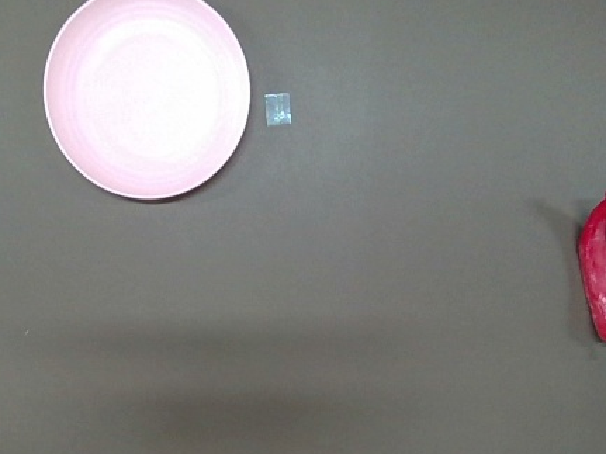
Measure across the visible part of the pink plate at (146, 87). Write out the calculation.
Real size ~ 19.7 cm
Edge pixels: (44, 91), (249, 91)
Apparent size = 249 - 44 = 205 px
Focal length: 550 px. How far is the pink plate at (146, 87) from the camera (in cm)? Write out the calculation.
Depth = focal length * real size / apparent size = 550 * 19.7 / 205 = 52.9 cm
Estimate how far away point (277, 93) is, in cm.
53.5
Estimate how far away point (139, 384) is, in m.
0.586
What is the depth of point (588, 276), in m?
0.543
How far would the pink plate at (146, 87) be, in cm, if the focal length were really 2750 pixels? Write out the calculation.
Depth = focal length * real size / apparent size = 2750 * 19.7 / 205 = 264.3 cm
